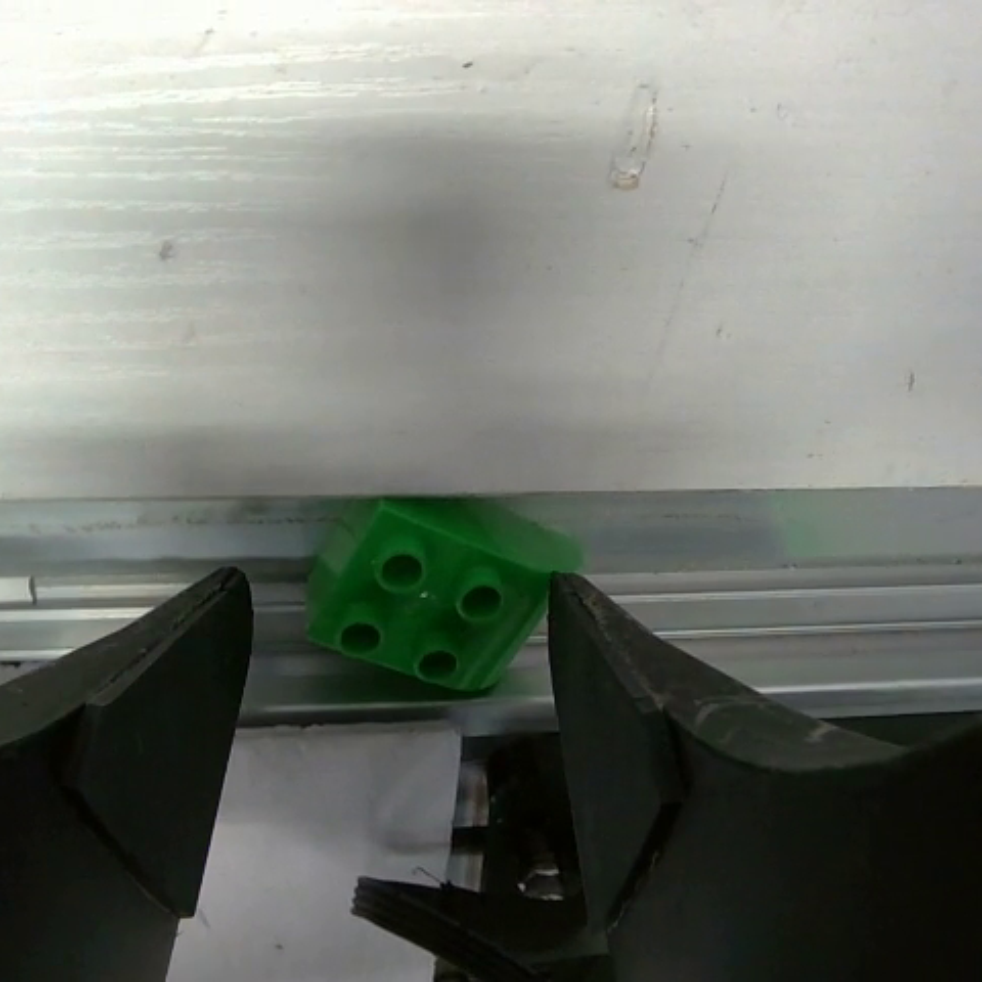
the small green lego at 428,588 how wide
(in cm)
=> 4.2 cm
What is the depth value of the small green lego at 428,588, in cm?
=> 14.3 cm
